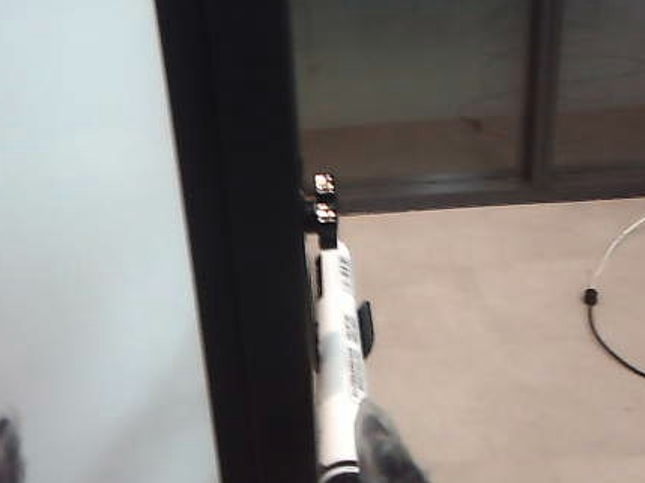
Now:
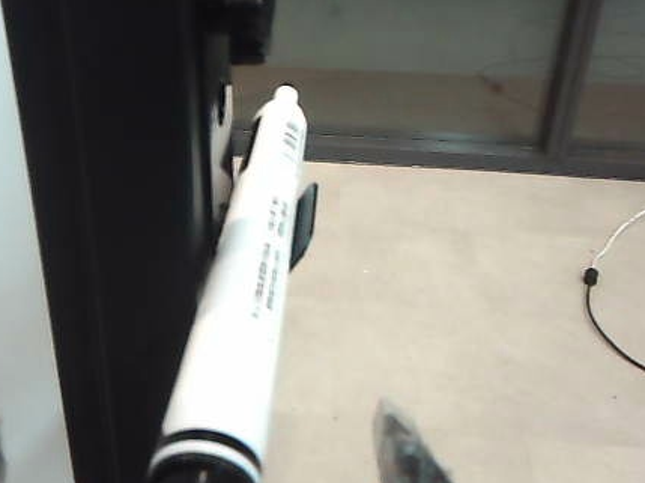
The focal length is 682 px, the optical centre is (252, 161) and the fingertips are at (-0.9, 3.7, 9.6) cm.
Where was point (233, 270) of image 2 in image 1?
[334, 369]
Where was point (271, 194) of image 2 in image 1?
[343, 313]
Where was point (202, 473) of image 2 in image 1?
[350, 482]
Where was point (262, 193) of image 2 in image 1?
[337, 313]
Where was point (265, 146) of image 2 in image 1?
[330, 280]
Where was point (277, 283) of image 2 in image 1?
[361, 372]
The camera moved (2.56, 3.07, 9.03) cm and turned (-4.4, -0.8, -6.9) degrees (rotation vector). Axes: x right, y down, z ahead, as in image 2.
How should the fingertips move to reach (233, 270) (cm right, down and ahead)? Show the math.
In image 1: (334, 369)
Lens distortion: small
Corrected for the turn = (334, 369) rotated by (4.4, 0.8, 6.9) degrees = (320, 322)
Disparity in x = 320 - 233 = 87 px
Pixels from centre = 320 - 252 = 68 px
Depth = (focal length * move right - pixels from centre * move ahead) / disparity = (682 * 2.56 - 68 * 9.03) / 87 = (1745.92 - 614.04) / 87 = 1131.88 / 87 = 13.0 cm
Right of the camera = (x - centre x) * depth / focal length = (233 - 252) * 13.0 / 682 = -0.4 cm
Down from the camera = (y - centre y) * depth / focal length = (270 - 161) * 13.0 / 682 = 2.1 cm
From the fingertips = (right, down, depth) - fingertips = (-0.4, 2.1, 13.0) - (-0.9, 3.7, 9.6) = (0.5, -1.6, 3.4) cm
Between the fingers? no
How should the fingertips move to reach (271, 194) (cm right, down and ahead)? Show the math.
In image 1: (343, 313)
Lens distortion: small
Corrected for the turn = (343, 313) rotated by (4.4, 0.8, 6.9) degrees = (336, 269)
Disparity in y = 269 - 194 = 75 px
Pixels from centre = 269 - 161 = 108 px
Depth = (focal length * move down - pixels from centre * move ahead) / disparity = (682 * 3.07 - 108 * 9.03) / 75 = (2093.74 - 975.24) / 75 = 1118.5 / 75 = 14.9 cm
Right of the camera = (x - centre x) * depth / focal length = (271 - 252) * 14.9 / 682 = 0.4 cm
Down from the camera = (y - centre y) * depth / focal length = (194 - 161) * 14.9 / 682 = 0.7 cm
From the fingertips = (right, down, depth) - fingertips = (0.4, 0.7, 14.9) - (-0.9, 3.7, 9.6) = (1.3, -3.0, 5.3) cm
Between the fingers? no
